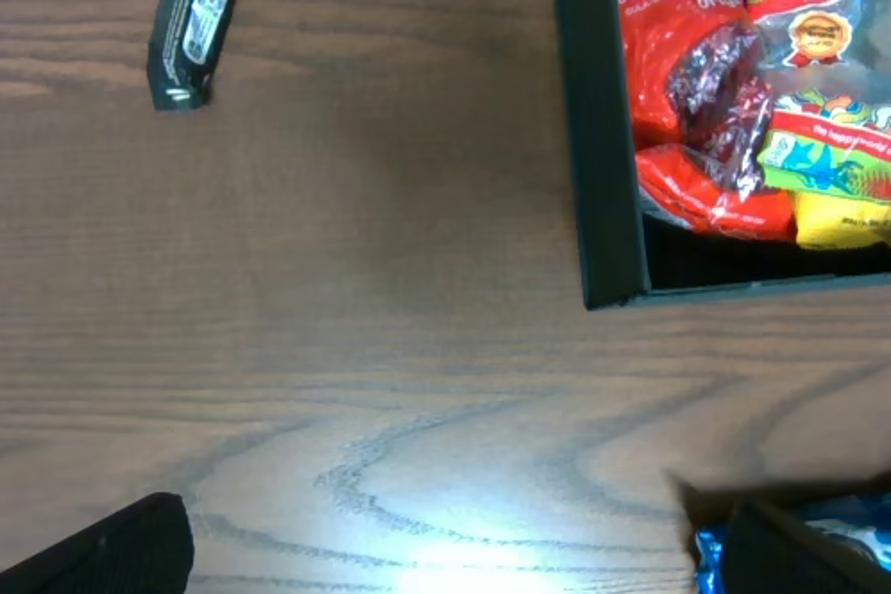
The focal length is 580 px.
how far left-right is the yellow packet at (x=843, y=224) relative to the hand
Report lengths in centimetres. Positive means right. +17.5
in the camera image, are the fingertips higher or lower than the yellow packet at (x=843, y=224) lower
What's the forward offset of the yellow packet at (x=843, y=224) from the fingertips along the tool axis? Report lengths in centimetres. 18.0
